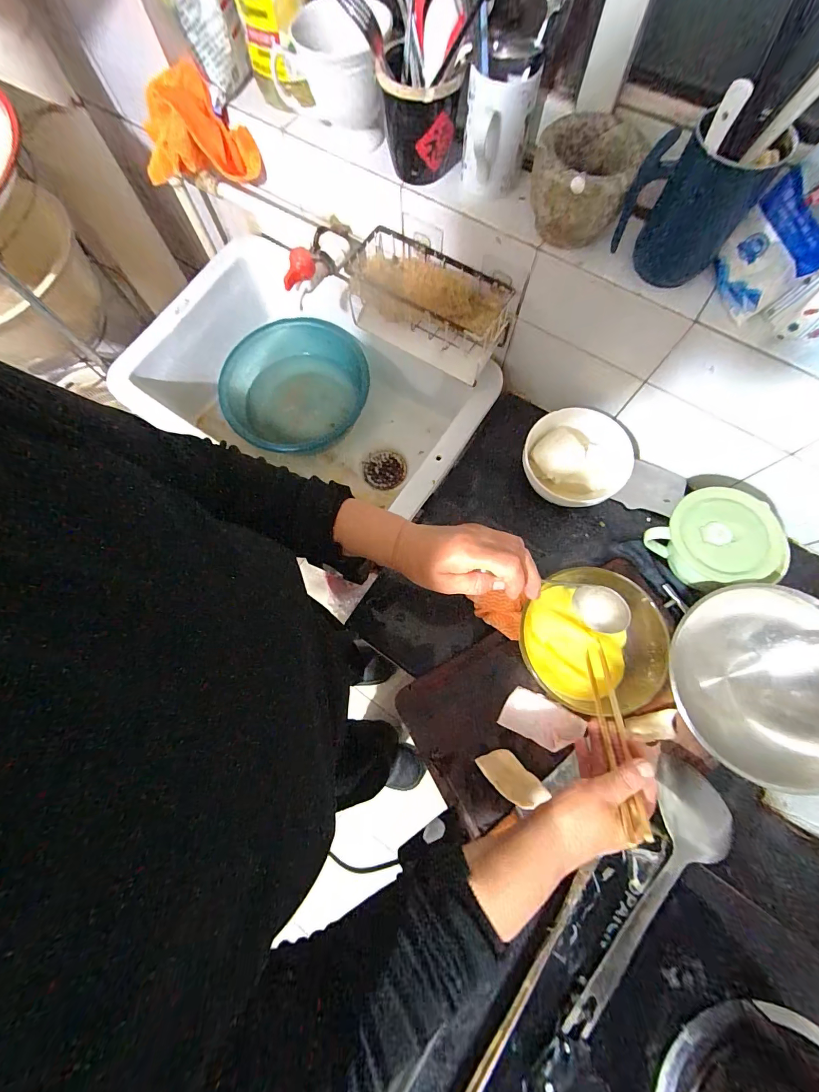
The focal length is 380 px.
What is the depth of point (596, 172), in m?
0.391
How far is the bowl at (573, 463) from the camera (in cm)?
60.7
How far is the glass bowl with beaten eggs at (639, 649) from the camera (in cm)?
48.6
